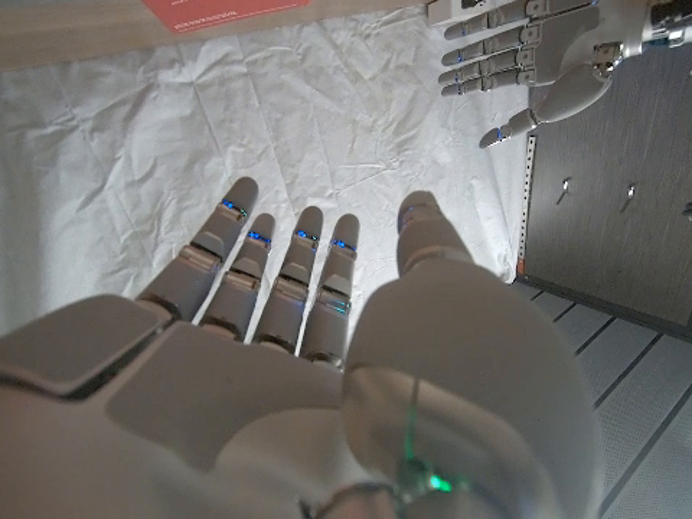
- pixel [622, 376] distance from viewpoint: 169.5 centimeters
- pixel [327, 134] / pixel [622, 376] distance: 186.5 centimeters
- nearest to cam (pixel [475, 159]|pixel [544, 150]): pixel [475, 159]
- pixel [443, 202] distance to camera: 103.5 centimeters
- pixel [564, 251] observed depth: 193.5 centimeters
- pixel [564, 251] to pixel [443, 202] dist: 129.8 centimeters
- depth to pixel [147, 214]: 58.8 centimeters
